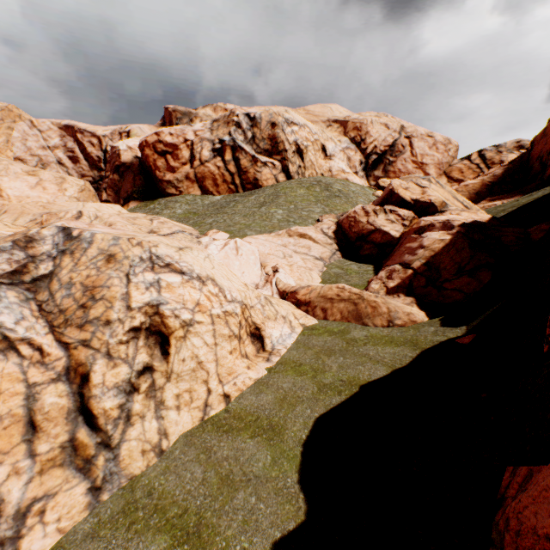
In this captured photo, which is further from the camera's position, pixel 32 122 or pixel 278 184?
pixel 32 122

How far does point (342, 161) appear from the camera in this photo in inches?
2309

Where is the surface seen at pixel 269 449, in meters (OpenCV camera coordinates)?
(-0.16, 5.06, 7.99)

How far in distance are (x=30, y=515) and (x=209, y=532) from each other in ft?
14.1

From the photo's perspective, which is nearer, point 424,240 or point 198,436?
point 198,436

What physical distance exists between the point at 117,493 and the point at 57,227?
8.80 m

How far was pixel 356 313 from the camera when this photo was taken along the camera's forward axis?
14.0 meters

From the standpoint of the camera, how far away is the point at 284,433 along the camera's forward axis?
842cm

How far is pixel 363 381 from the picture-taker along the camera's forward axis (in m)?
9.97

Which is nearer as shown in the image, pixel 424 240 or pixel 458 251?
pixel 458 251

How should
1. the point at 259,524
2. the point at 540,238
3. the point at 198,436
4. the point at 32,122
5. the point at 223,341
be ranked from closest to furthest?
the point at 259,524 < the point at 198,436 < the point at 223,341 < the point at 540,238 < the point at 32,122

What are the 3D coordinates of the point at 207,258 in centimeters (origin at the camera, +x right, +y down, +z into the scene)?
(-309, -77, 1260)

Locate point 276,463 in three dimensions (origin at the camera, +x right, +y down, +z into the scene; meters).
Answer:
(0.04, 5.18, 7.55)

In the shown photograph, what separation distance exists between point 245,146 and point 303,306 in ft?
129

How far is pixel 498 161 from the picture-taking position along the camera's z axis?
5669 cm

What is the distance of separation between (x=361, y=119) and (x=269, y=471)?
230 ft

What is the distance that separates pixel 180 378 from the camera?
9.26 m

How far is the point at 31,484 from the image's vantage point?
22.0 ft

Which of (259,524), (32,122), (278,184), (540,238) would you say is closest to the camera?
(259,524)

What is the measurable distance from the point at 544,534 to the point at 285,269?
16.6 meters

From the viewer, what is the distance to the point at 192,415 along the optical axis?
9.35 meters

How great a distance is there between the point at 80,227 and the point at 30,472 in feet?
25.9

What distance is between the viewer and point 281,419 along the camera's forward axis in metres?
8.92
